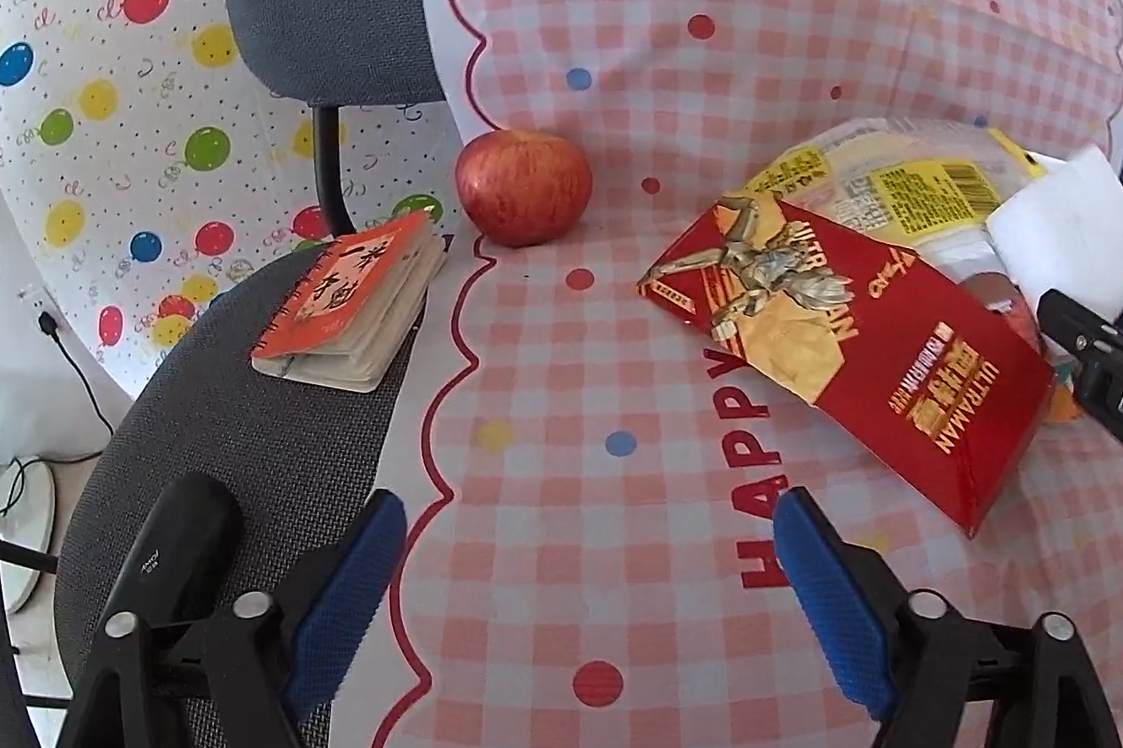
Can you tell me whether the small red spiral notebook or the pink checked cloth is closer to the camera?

The small red spiral notebook

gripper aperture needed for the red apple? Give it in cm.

Approximately 8.0 centimetres

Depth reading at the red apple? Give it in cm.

Approximately 27.1 centimetres

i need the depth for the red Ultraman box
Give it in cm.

Approximately 18.0 centimetres

